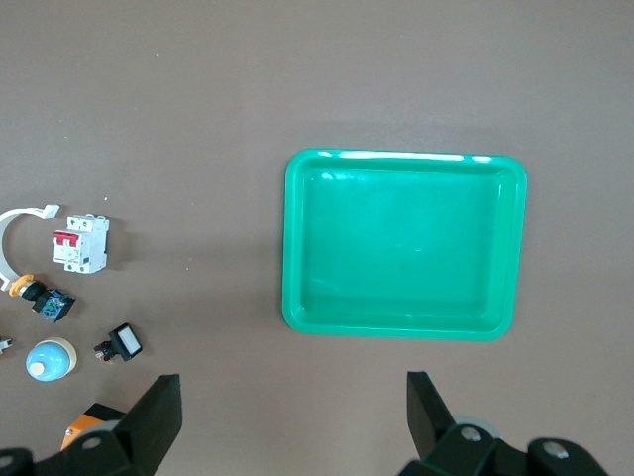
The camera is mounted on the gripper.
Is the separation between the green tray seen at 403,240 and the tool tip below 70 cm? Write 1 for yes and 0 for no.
1
